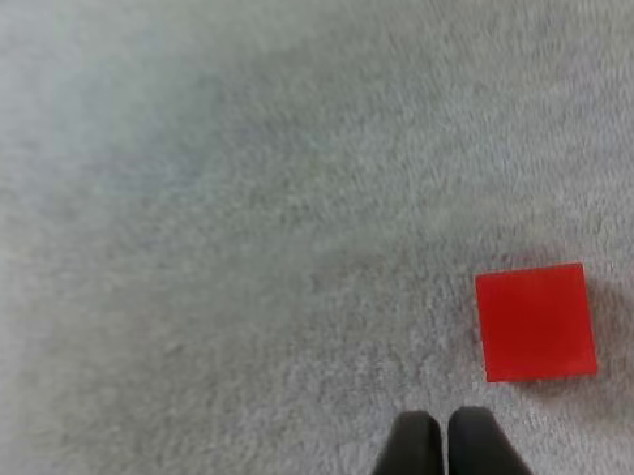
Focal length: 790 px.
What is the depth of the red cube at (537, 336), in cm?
27.8
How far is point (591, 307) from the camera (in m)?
0.314
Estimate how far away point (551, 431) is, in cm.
31.1
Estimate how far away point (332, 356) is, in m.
0.335
